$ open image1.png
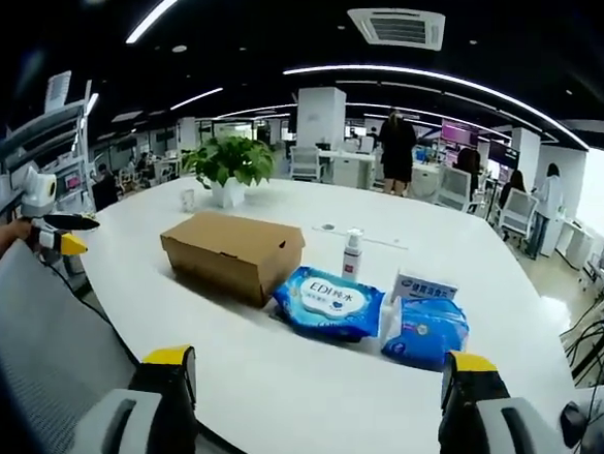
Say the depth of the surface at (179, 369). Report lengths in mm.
69
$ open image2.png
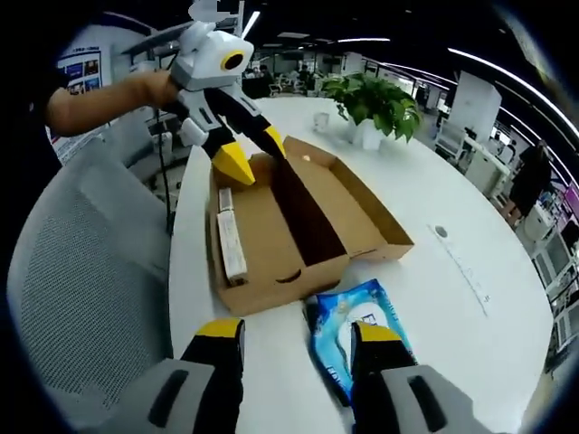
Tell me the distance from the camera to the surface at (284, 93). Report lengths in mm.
4493
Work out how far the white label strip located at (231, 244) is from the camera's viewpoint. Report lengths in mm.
251
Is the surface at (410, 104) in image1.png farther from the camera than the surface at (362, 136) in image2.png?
yes
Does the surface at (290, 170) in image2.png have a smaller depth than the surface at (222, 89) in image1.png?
yes
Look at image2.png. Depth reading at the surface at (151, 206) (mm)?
314
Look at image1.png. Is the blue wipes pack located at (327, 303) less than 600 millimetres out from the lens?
yes
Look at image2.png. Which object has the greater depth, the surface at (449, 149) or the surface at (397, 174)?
surface at (449, 149)
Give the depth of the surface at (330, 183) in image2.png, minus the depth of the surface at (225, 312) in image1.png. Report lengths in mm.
58
